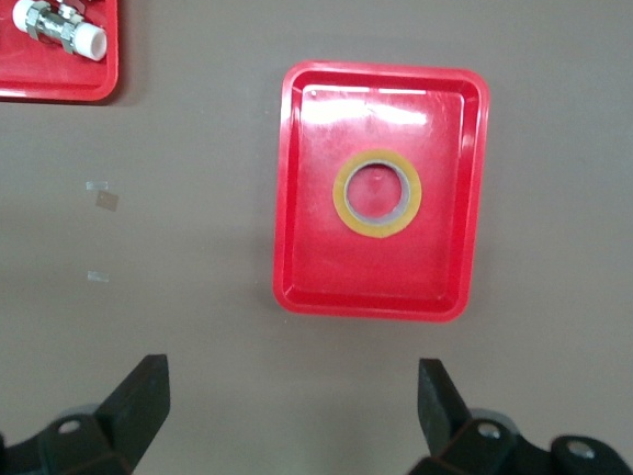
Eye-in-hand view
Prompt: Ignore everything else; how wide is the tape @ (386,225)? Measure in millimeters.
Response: 114 millimeters.

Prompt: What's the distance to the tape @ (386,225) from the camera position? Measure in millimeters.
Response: 550 millimeters.

